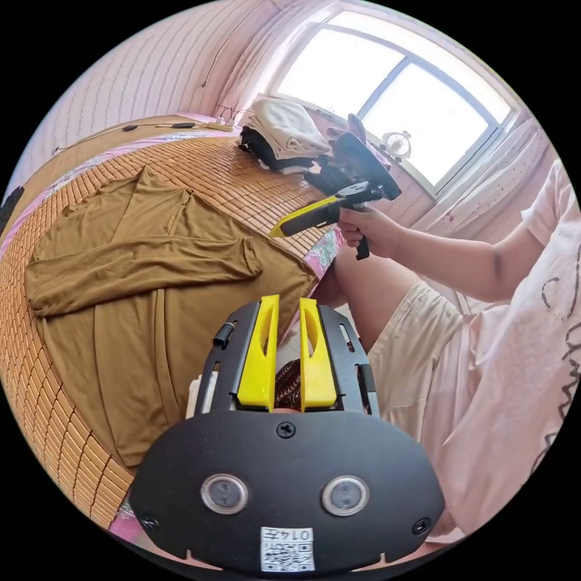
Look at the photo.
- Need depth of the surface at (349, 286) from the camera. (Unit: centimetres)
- 45.1 centimetres
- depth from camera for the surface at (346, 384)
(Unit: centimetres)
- 6.5 centimetres
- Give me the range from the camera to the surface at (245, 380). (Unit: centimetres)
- 6.5 centimetres
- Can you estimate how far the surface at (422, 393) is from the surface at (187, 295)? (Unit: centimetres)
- 42.4 centimetres
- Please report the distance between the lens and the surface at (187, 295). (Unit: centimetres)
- 24.7 centimetres
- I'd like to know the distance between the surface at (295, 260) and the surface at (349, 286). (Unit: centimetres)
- 16.9 centimetres
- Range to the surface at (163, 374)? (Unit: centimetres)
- 17.8 centimetres
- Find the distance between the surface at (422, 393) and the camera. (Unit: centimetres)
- 20.8 centimetres
